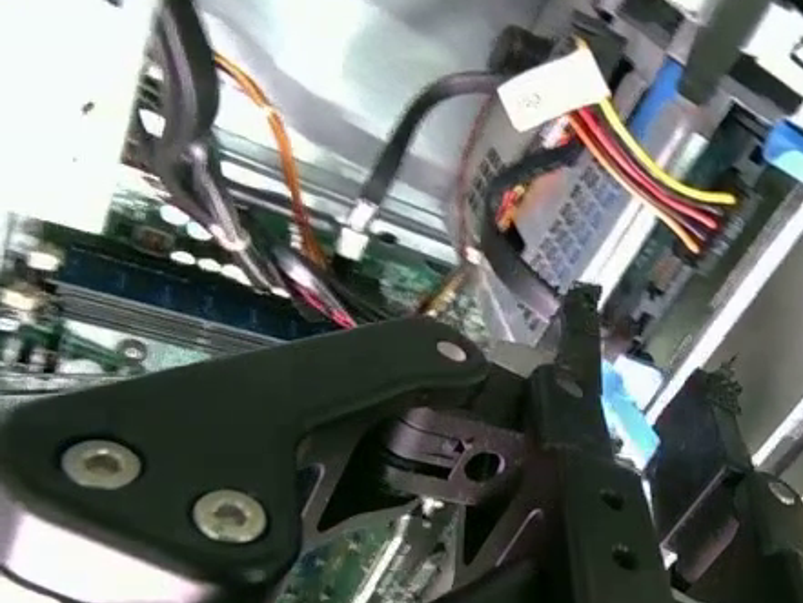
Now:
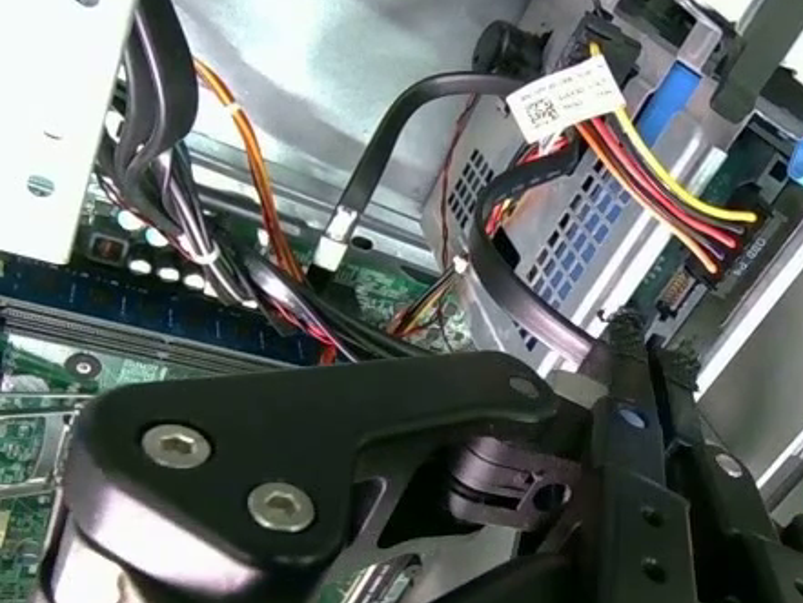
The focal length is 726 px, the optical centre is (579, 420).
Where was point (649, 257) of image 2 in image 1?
[638, 240]
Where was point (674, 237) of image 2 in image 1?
[659, 220]
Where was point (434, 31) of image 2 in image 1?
[453, 37]
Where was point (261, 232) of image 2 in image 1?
[292, 226]
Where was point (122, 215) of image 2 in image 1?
[165, 209]
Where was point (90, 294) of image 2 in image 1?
[138, 282]
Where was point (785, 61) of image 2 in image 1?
[745, 46]
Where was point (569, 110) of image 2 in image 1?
[554, 100]
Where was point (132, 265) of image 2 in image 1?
[174, 255]
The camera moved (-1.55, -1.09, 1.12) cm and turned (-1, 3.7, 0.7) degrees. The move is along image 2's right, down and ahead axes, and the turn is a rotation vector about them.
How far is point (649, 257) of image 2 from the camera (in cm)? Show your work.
In image 1: (638, 240)
Lens distortion: small
With the camera's turn undone = (638, 240) rotated by (1, -3.7, -0.7) degrees = (589, 227)
Disparity in x = 589 - 649 = -60 px
Pixels from centre = 589 - 579 = 10 px
Depth = (focal length * move right - pixels from centre * move ahead) / disparity = (726 * (-1.55) - 10 * 1.12) / (-60) = (-1125.3 - 11.2) / (-60) = -1136.5 / (-60) = 18.9 cm
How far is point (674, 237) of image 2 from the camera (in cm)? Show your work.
In image 1: (659, 220)
Lens distortion: small
With the camera's turn undone = (659, 220) rotated by (1, -3.7, -0.7) degrees = (610, 207)
Disparity in x = 610 - 674 = -64 px
Pixels from centre = 610 - 579 = 31 px
Depth = (focal length * move right - pixels from centre * move ahead) / disparity = (726 * (-1.55) - 31 * 1.12) / (-64) = (-1125.3 - 34.72) / (-64) = -1160.02 / (-64) = 18.1 cm
